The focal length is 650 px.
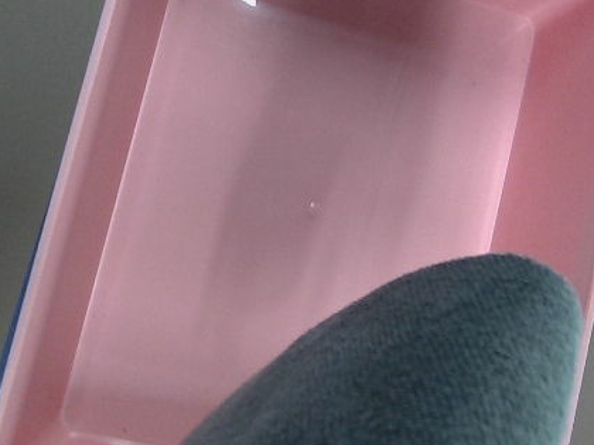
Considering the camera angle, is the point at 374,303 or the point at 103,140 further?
the point at 103,140

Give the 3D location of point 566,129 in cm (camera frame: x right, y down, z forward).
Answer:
(14.7, -5.1, 35.9)

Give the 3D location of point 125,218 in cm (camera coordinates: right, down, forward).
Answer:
(-9.8, -0.2, 37.1)

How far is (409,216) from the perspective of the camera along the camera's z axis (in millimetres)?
396

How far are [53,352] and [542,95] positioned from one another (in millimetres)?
307

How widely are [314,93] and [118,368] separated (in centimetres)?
19.6

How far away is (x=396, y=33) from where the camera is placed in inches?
15.76

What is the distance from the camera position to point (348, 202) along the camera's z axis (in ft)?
1.283

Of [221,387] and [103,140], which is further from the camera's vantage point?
[221,387]

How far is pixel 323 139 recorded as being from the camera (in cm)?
39.1

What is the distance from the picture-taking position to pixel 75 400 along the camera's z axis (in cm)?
36.3

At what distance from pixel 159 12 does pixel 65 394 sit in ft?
0.720

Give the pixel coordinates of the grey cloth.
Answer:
(376, 427)

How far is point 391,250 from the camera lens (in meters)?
0.393

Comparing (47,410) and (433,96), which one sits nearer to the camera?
(47,410)

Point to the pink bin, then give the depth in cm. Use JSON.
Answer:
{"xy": [99, 212], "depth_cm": 34.1}

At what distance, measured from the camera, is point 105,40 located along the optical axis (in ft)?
0.909

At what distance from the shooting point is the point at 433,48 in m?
0.403

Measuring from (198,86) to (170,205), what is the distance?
0.071 m
